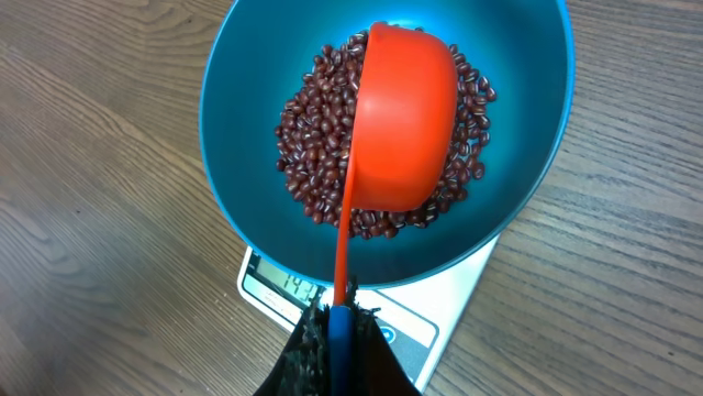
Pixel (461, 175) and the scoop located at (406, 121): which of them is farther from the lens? Pixel (461, 175)
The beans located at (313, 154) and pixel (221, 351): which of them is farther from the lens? Pixel (221, 351)
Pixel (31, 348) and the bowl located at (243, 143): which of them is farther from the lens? Pixel (31, 348)
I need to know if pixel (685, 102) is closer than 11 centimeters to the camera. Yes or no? No
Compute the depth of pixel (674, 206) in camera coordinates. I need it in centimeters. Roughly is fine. 19 centimeters
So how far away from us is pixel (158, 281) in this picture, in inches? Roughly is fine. 13 inches
